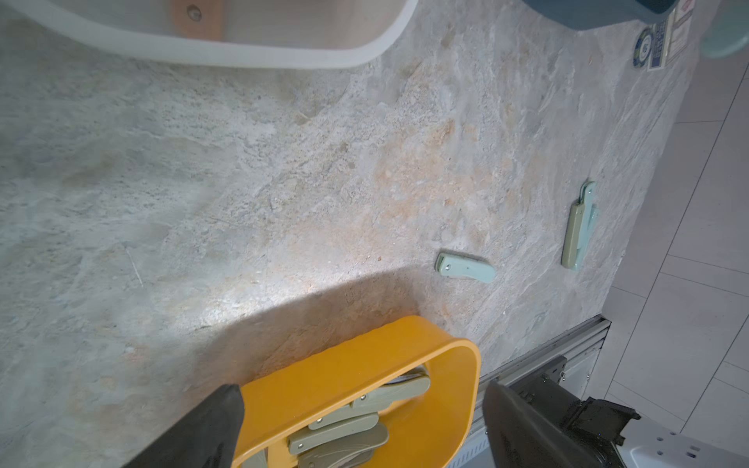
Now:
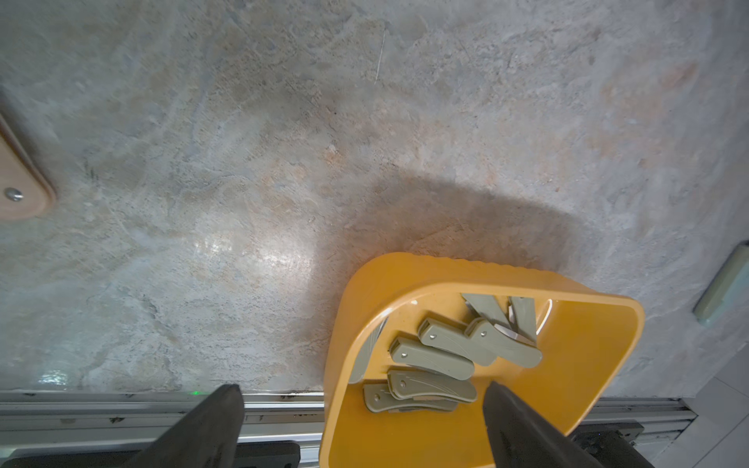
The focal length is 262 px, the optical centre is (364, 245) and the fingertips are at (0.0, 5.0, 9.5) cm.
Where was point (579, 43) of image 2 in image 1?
[331, 160]
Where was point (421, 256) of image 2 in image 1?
[277, 371]
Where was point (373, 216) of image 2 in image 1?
[207, 369]
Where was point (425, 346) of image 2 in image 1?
[317, 430]
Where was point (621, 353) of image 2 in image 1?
[474, 368]
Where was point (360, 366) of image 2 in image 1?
out of view
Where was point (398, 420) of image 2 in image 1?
out of view
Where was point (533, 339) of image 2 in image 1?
[421, 369]
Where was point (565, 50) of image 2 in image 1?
[321, 171]
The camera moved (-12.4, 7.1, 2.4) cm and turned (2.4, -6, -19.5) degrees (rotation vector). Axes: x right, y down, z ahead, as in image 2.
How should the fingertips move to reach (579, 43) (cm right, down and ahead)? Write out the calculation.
Match in image 1: (331, 160)
Lens distortion: small
Corrected for the turn = (331, 160) rotated by (-2.4, 6, 19.5) degrees = (386, 171)
Shift in x = 386 − 579 = -193 px
Pixels from centre = 386 − 364 = 22 px
Depth = (focal length × move right − pixels from centre × move ahead) / shift = (262 × (-12.4) − 22 × 2.4) / (-193) = (-3248.8 − 52.8) / (-193) = -3301.6 / (-193) = 17.1 cm
Right of the camera ≈ 14.1 cm
Down from the camera ≈ -12.4 cm
Offset = (right, down, depth) − fingertips = (14.1, -12.4, 17.1) − (0.0, 5.0, 9.5) = (14.1, -17.4, 7.6) cm
Would closing now pinch that exact spot? no
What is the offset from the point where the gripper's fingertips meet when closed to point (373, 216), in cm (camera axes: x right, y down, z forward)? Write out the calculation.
Match in image 1: (207, 369)
Lens distortion: small
Corrected for the turn = (207, 369) rotated by (-2.4, 6, 19.5) degrees = (208, 321)
Shift in x = 208 − 373 = -165 px
Pixels from centre = 208 − 364 = -156 px
Depth = (focal length × move right − pixels from centre × move ahead) / shift = (262 × (-12.4) − (-156) × 2.4) / (-165) = (-3248.8 − (-374.4)) / (-165) = -2874.4 / (-165) = 17.4 cm
Right of the camera = (x − centre x) × depth / focal length = (373 − 364) × 17.4 / 262 = 0.6 cm
Down from the camera = (y − centre y) × depth / focal length = (216 − 245) × 17.4 / 262 = -1.9 cm
Offset = (right, down, depth) − fingertips = (0.6, -1.9, 17.4) − (0.0, 5.0, 9.5) = (0.6, -6.9, 7.9) cm
Would closing now pinch that exact spot? no
